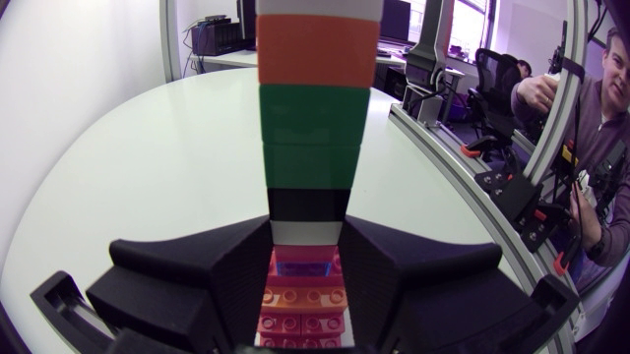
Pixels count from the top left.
Depth of the tower at (315, 118) from the viewer in cm? Roughly is fine.
Answer: 7
Depth of pixel (398, 213) from the viewer in cm? Roughly is fine.
Answer: 27
Depth of pixel (456, 39) from the viewer in cm? Roughly is fine.
Answer: 235
